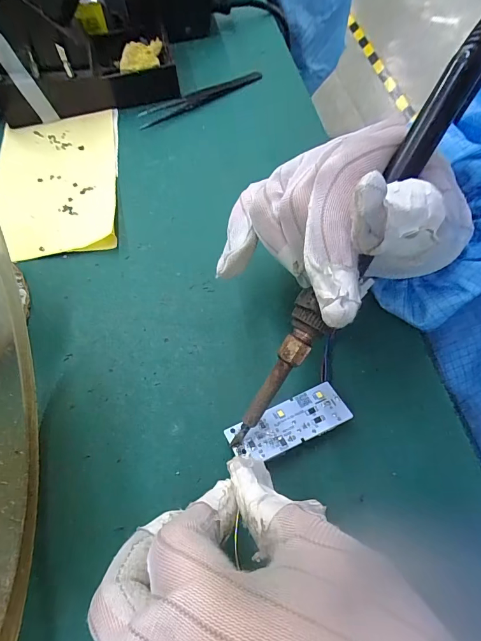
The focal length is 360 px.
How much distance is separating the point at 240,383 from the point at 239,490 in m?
0.083

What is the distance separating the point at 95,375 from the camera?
0.690ft

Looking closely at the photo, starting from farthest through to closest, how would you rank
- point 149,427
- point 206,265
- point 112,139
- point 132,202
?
point 112,139
point 132,202
point 206,265
point 149,427

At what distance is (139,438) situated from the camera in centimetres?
19.0

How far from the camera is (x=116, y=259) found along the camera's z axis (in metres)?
0.260

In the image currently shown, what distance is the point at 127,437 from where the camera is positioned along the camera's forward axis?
19.0cm

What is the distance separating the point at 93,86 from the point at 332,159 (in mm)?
283

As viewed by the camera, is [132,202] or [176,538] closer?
[176,538]

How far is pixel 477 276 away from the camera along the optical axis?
0.211m

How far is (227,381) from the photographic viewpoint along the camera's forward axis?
0.210 m

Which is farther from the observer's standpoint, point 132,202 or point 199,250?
point 132,202

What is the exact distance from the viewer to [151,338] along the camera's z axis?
22.4 cm

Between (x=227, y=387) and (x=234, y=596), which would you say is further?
(x=227, y=387)

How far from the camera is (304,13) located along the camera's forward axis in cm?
89.8

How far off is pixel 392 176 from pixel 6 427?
210mm

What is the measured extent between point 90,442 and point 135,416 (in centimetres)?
2.9

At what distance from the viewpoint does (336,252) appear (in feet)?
0.487

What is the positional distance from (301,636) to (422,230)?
5.44 inches

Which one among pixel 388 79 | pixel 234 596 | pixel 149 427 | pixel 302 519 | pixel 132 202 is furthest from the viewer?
pixel 388 79

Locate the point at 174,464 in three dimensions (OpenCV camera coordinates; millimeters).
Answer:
(-36, 78, 183)

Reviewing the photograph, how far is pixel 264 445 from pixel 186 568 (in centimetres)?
9.1

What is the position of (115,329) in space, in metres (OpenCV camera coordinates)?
(-0.082, 0.007, 0.227)

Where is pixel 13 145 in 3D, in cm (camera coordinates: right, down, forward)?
(-20.6, -15.5, 32.4)
